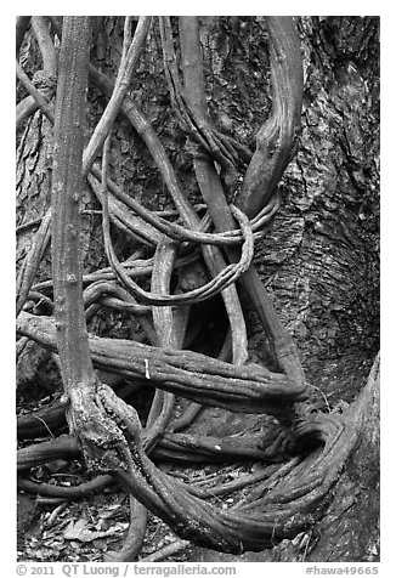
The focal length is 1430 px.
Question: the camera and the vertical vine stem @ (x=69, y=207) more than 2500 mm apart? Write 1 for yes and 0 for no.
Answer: 1

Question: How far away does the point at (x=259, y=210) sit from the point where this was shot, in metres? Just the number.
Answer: 4.327

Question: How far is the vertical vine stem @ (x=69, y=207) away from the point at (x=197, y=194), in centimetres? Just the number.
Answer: 100.4

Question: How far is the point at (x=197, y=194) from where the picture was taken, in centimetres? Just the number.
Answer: 443.9

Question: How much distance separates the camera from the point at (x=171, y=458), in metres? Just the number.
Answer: 4.225

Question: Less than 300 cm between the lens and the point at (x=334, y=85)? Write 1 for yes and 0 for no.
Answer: 0

